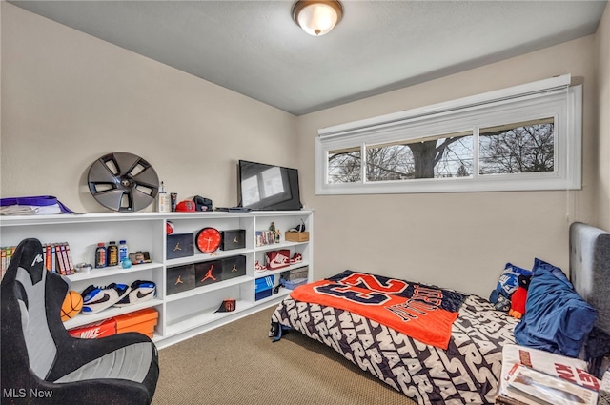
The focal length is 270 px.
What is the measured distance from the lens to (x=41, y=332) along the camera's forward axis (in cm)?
132

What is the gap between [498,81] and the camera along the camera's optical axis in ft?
8.12

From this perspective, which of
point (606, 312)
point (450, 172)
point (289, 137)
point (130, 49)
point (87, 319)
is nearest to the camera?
point (606, 312)

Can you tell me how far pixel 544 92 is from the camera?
2.22 meters

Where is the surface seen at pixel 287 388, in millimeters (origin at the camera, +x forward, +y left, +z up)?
(1864, 122, -1289)

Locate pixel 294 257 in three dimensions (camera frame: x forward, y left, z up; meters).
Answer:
(3.80, 0.14, -0.78)

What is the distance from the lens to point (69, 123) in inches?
82.0

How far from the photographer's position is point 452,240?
2709 millimetres

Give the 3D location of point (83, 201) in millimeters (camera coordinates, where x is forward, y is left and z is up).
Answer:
(2143, 1766, 8)

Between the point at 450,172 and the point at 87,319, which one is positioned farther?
the point at 450,172

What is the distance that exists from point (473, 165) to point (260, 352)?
2.65m

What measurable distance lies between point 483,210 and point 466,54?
4.64 feet

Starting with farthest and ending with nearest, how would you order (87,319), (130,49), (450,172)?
(450,172) → (130,49) → (87,319)

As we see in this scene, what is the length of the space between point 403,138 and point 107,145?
2.92 m

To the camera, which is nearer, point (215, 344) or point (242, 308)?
point (215, 344)

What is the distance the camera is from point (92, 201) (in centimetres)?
218

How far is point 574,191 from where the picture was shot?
2162mm

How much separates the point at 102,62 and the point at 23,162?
3.26 ft

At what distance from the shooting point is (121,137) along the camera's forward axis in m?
2.34

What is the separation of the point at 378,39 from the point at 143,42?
6.41 feet

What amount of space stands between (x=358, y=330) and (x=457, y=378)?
2.18 feet

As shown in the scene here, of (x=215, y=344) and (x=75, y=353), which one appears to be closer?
(x=75, y=353)

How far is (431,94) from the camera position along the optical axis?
2857 mm
